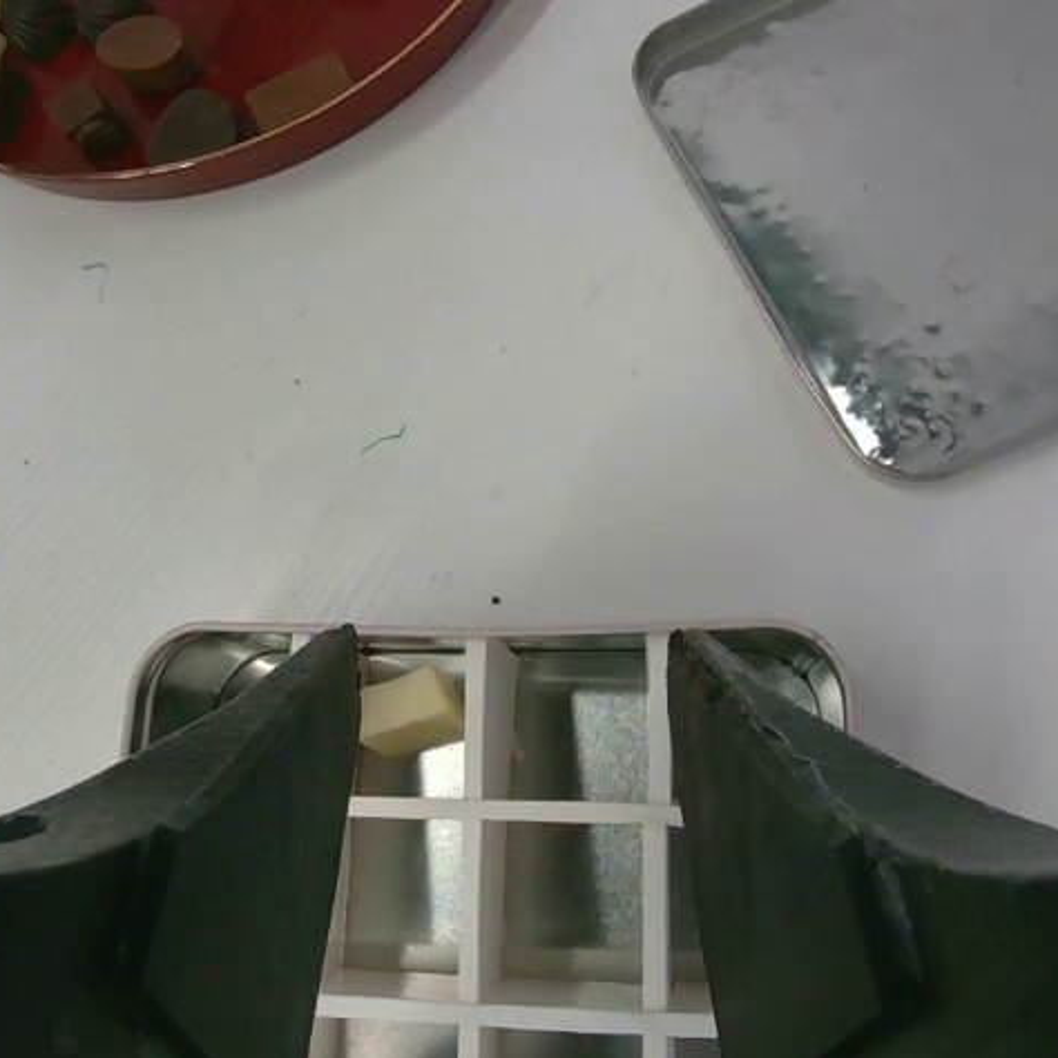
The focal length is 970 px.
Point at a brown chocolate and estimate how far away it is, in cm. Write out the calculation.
Position in the image: (297, 90)
Edges: (253, 114), (344, 71)
Size in pixels = sqrt((344 - 253)^2 + (114 - 71)^2) = 101 px
Actual size: about 3.5 cm
Depth = focal length * actual size / size in pixels = 970 * 3.5 / 101 = 33.6 cm
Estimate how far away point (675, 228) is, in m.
0.32
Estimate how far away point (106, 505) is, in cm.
32.6
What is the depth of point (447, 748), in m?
0.28
